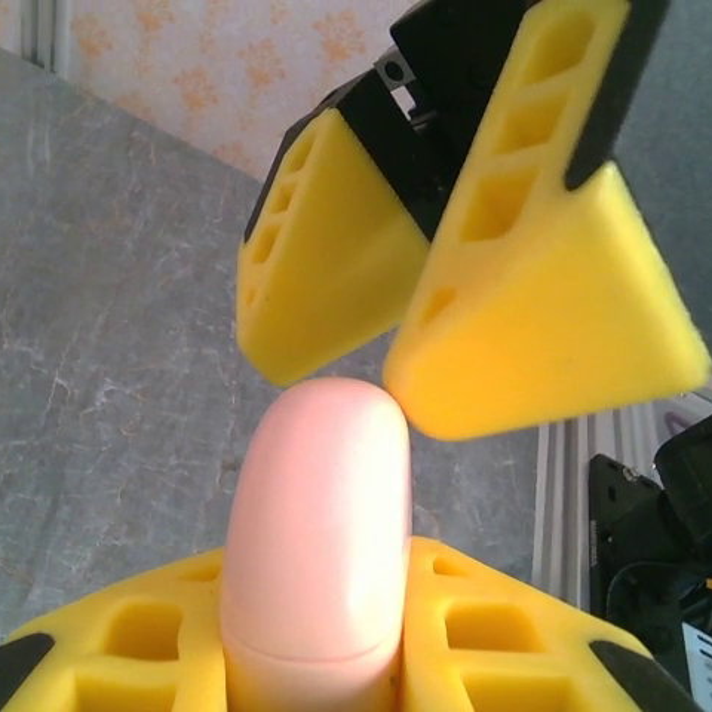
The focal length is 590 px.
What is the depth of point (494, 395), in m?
0.080
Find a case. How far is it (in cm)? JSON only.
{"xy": [319, 521], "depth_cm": 6.0}
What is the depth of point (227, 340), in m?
0.475
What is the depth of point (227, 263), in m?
0.543
